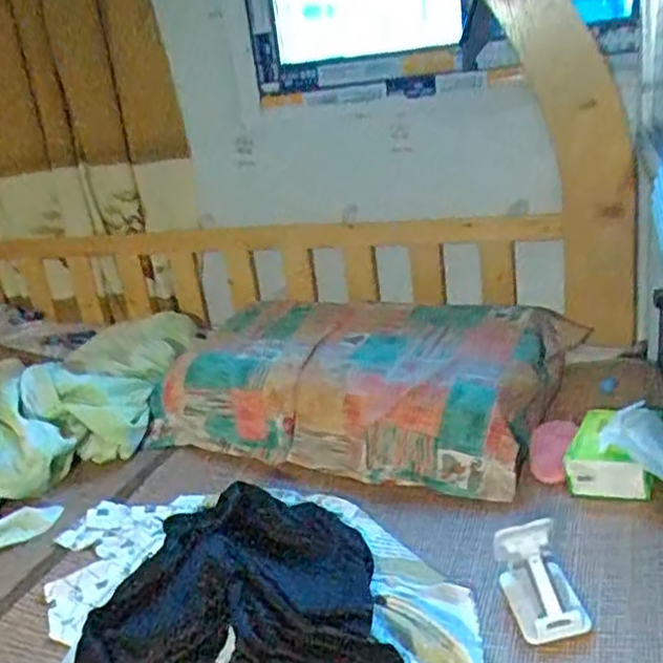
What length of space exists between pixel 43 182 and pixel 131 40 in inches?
15.10

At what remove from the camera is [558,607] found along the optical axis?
67.1cm

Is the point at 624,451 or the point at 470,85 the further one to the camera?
the point at 470,85

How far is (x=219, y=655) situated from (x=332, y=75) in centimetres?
97.5

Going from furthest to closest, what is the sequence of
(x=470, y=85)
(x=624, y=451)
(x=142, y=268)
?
1. (x=142, y=268)
2. (x=470, y=85)
3. (x=624, y=451)

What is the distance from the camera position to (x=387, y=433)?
968mm

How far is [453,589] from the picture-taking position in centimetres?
76.4

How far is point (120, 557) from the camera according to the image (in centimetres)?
87.7

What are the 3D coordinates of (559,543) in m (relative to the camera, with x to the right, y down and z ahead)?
(0.252, 0.235, 0.779)

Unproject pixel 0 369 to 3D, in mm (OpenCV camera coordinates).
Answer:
(-624, 72, 1330)

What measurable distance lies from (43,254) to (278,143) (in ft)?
1.924

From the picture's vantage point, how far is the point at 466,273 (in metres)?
1.320

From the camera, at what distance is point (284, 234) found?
52.86 inches

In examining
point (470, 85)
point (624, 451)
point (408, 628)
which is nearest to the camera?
point (408, 628)

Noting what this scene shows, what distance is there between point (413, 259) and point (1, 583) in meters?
0.865

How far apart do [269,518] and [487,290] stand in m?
0.720

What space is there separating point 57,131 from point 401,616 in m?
1.154

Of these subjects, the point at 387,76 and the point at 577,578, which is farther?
the point at 387,76

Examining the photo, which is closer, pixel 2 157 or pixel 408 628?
pixel 408 628

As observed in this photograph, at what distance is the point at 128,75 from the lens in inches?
51.24

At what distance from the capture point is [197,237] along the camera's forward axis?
139.8 centimetres

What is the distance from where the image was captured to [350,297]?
1.256 metres

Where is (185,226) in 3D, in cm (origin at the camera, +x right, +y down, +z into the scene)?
(-30.8, -22.2, 148.6)
